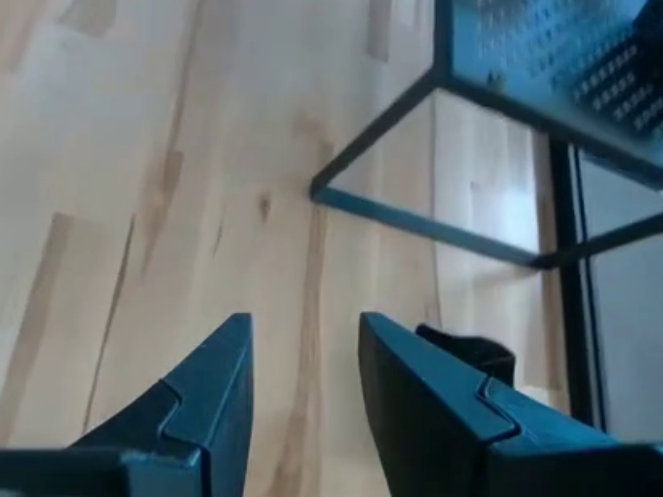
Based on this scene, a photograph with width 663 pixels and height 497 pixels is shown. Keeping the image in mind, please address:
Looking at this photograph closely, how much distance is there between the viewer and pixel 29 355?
25.9 cm

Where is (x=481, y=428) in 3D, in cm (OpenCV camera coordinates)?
(1.7, 2.1, 6.4)

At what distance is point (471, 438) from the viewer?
0.209 feet

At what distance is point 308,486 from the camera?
1.025 ft

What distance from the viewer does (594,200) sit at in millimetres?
493

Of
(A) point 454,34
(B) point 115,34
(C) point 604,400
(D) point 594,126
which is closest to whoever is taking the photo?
(A) point 454,34

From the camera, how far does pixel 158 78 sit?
1.136ft

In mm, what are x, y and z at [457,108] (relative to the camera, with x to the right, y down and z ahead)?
(110, -124, 481)

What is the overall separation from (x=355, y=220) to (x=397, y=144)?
0.09m

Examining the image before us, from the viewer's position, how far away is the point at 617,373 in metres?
0.49

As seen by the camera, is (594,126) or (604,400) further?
(604,400)

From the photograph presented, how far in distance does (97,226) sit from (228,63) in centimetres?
15.9

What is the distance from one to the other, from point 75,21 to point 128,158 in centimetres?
10.3

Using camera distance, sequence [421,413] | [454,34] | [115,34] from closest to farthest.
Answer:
[421,413] → [454,34] → [115,34]

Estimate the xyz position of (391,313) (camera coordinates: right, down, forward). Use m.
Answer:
(0.041, 0.046, 0.380)

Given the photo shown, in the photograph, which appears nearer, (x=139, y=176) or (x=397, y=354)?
(x=397, y=354)

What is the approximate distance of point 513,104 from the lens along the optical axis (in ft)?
0.88

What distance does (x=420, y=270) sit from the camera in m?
0.41

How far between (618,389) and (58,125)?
49.6 cm

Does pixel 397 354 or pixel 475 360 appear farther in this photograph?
pixel 475 360

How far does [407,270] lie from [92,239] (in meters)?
0.22

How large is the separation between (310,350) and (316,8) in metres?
0.28

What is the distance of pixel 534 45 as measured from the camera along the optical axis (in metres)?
0.29
